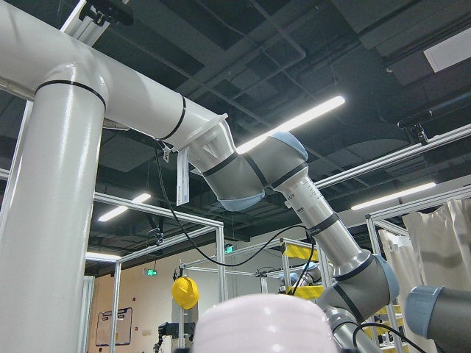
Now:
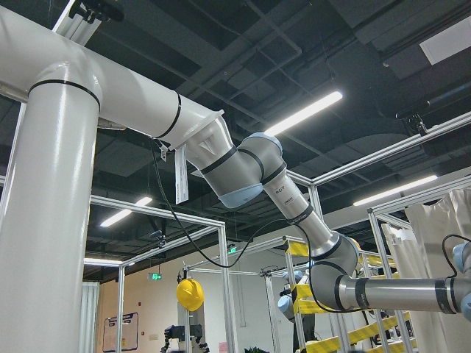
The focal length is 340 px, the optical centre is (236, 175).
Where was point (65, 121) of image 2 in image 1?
[72, 122]
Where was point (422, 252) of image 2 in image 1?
[418, 260]
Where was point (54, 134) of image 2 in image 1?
[60, 134]
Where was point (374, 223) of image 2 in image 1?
[372, 228]
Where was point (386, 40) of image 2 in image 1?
[391, 46]
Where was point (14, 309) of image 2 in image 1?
[15, 307]
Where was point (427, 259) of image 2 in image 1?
[423, 267]
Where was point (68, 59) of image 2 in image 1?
[75, 59]
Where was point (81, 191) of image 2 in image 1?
[85, 192]
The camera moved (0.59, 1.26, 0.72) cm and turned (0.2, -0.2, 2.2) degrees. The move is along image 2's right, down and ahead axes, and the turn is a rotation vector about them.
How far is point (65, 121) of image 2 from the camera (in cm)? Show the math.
Same point in image 1: (72, 122)
Lens distortion: small
With the camera's turn undone = (72, 122) rotated by (-0.2, 0.2, -2.2) degrees = (72, 130)
Disparity in y = 130 − 121 = 9 px, too small to triangulate
Estimated depth ≈ 57.5 cm
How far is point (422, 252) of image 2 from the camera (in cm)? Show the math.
Same point in image 1: (418, 260)
Lens distortion: small
With the camera's turn undone = (418, 260) rotated by (-0.2, 0.2, -2.2) degrees = (423, 254)
Disparity in y = 254 − 252 = 2 px, too small to triangulate
Estimated depth ≈ 177.9 cm
